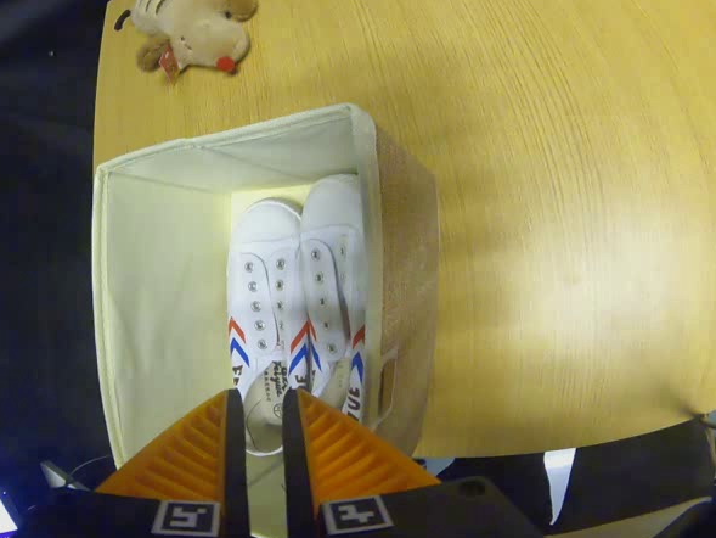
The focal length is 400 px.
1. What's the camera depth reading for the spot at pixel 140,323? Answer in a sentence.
It's roughly 28 cm from the lens.
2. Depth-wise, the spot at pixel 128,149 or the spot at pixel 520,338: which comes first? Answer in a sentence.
The spot at pixel 520,338 is nearer the lens.
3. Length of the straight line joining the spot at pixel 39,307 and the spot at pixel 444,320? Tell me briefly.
~89 cm
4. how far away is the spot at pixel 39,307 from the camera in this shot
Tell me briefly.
Somewhere near 71 cm.
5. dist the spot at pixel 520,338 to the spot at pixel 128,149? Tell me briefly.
Close to 55 cm.
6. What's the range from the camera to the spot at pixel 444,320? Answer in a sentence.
I'd say 33 cm.
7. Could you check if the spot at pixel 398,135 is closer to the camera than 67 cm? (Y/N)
Y
